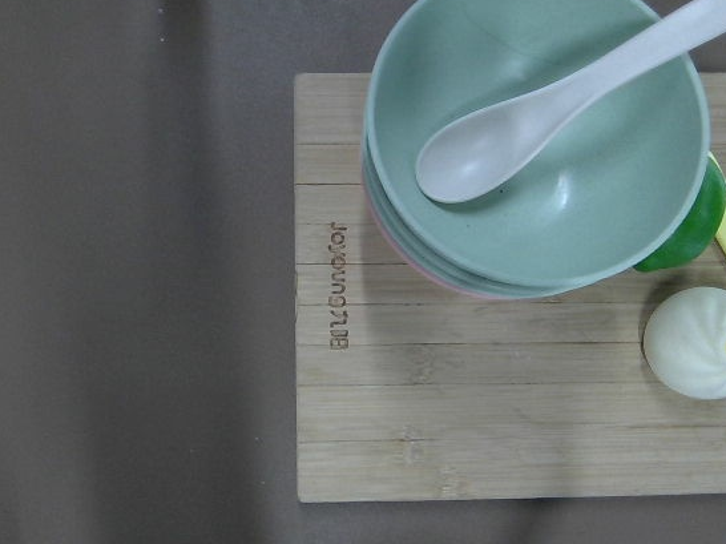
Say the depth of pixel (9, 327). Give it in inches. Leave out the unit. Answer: 13.4
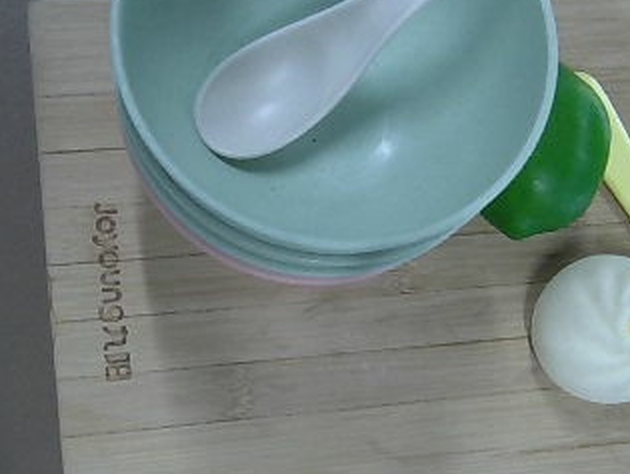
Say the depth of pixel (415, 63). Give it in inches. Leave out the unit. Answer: 13.2
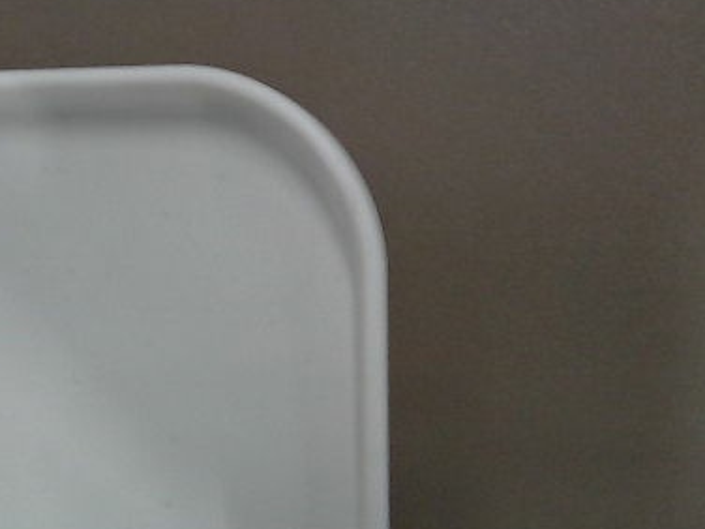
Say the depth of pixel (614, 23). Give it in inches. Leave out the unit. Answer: 7.1
